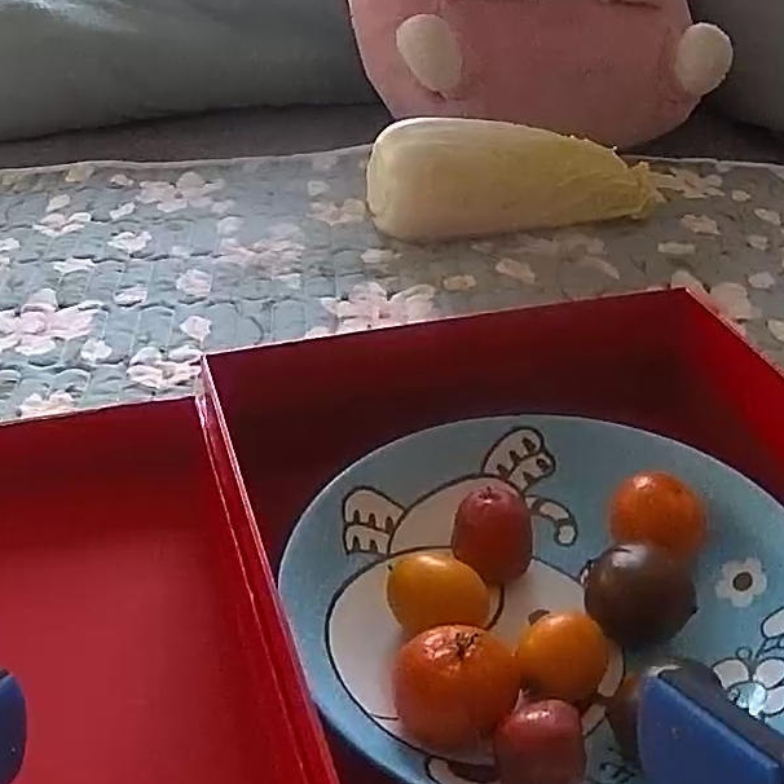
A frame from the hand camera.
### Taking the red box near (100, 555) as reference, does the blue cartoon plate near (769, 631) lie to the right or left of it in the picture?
Right

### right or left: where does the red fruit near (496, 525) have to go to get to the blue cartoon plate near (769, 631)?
Right

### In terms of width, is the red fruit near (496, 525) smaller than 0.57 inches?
Nope

